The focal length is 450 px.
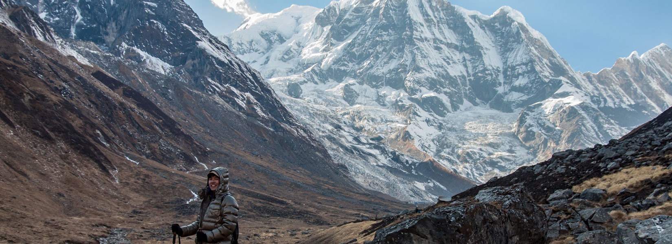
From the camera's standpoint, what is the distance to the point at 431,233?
16734mm

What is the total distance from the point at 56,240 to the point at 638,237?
61.0m

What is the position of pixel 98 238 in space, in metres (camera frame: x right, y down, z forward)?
(-35.07, 17.22, 65.75)

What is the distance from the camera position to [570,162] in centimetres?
4222

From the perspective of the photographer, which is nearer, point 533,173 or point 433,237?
point 433,237

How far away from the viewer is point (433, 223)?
55.3 ft

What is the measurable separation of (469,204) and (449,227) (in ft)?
5.86

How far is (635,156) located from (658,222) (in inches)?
857

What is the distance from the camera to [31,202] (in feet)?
257

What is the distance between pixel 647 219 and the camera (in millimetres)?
18578

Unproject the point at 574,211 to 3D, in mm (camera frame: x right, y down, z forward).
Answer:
(13054, 4894, 24391)

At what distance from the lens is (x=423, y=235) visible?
54.7 feet

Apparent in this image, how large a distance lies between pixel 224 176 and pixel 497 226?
11.8m

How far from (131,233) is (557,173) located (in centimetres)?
6802

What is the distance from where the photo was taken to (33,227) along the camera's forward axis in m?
60.7

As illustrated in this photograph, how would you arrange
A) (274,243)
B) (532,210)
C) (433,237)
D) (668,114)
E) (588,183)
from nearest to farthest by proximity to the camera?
(433,237)
(532,210)
(588,183)
(668,114)
(274,243)

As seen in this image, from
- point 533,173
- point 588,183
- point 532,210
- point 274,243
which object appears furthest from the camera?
point 274,243

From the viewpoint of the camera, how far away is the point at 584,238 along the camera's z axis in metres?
18.4

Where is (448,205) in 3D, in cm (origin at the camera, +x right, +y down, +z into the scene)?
(477, 353, 1888)

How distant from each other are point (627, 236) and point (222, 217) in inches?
621

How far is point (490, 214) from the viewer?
18234 millimetres

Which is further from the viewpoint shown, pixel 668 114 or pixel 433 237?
pixel 668 114
